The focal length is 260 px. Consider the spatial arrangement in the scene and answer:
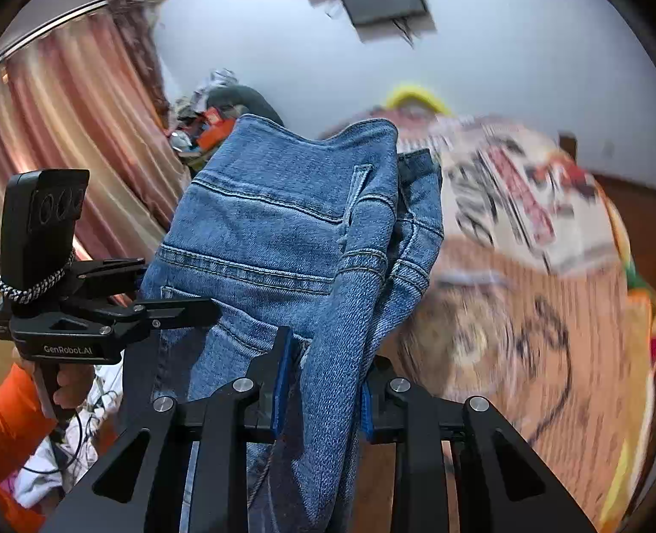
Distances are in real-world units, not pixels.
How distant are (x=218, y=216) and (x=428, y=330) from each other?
217mm

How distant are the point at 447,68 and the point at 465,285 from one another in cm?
133.7

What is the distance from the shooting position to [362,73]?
46.00 inches

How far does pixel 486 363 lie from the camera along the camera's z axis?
21.1 centimetres

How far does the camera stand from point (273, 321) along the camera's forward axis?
0.13 meters

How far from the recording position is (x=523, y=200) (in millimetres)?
337

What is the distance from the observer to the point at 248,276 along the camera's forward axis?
5.44 inches

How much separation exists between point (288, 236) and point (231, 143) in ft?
0.31

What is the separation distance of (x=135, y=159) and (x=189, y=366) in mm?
1842

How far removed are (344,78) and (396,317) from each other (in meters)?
1.58

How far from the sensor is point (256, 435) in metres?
0.06

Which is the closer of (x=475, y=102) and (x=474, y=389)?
(x=474, y=389)

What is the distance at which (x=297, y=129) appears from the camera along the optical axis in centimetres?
159.8

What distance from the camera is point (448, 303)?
0.26m

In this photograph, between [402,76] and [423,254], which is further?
[402,76]

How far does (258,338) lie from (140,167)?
1852 mm

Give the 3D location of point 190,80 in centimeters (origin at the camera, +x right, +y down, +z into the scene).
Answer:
(-106.6, -148.8, 148.4)

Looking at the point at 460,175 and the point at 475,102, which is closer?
the point at 460,175

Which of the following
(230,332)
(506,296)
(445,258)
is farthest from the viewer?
(445,258)

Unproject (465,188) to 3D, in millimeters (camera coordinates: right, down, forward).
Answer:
(231, -130, 383)

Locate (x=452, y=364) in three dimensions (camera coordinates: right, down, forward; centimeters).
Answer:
(12.0, 9.2, 21.8)

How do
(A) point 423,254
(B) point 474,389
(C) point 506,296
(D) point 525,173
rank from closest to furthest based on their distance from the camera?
(A) point 423,254
(B) point 474,389
(C) point 506,296
(D) point 525,173

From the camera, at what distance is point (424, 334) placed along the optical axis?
9.67 inches
